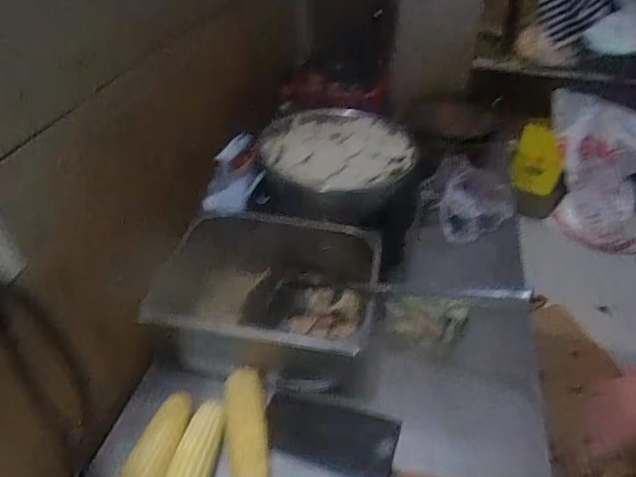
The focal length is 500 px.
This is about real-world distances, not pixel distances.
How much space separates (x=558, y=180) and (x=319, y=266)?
159.7 centimetres

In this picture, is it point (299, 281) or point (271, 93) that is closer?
point (299, 281)

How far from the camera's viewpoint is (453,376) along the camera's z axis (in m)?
0.805

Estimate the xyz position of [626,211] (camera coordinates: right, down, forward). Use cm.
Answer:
(127.4, -11.1, 203.8)

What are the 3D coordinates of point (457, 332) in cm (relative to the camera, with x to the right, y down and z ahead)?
(22.9, 15.4, 81.4)

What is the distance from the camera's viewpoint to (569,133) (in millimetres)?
1852

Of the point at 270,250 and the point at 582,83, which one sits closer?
the point at 270,250

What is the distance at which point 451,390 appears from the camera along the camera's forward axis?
0.800 meters

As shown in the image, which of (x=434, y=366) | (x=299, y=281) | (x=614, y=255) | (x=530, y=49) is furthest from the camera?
(x=614, y=255)

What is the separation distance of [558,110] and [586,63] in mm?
186

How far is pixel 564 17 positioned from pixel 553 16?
0.112ft

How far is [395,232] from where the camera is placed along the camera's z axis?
95.3cm

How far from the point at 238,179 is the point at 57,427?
1.660 feet

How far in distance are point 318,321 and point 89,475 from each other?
39.1 centimetres

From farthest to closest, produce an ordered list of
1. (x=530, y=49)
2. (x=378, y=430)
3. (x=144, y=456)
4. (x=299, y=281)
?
(x=530, y=49) → (x=299, y=281) → (x=378, y=430) → (x=144, y=456)

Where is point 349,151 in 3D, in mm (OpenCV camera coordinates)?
(57, -158, 903)

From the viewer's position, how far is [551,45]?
1616 millimetres

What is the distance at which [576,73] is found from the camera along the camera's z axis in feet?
5.472

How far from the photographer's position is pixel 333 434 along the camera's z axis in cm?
71.1

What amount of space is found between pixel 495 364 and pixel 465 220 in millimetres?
303

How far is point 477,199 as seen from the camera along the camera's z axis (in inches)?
39.55

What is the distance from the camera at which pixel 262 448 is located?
64.7 cm

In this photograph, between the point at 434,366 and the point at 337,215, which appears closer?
the point at 434,366
